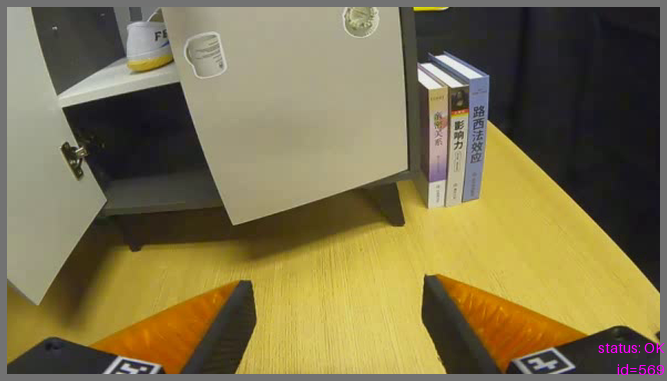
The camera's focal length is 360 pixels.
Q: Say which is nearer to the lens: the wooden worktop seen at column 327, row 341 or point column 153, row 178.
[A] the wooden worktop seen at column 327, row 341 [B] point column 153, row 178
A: [A]
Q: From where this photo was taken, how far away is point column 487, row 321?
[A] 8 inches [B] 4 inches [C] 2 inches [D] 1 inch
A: [B]
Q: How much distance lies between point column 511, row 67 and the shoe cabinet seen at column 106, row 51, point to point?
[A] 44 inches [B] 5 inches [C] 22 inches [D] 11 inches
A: [A]
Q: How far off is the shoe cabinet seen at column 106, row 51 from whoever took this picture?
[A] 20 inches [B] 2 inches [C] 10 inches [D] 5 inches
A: [A]
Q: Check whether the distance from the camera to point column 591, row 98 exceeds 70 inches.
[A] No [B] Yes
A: [A]
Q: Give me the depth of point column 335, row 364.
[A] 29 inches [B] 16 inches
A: [B]
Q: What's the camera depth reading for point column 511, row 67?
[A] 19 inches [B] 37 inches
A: [B]
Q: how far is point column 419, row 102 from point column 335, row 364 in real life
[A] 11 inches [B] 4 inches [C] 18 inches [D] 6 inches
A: [C]
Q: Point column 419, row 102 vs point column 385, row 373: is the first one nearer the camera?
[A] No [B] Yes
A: [A]
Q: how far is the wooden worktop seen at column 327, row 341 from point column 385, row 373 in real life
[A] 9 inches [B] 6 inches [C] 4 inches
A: [C]
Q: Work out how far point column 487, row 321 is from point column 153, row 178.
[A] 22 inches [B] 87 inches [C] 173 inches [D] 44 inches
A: [A]
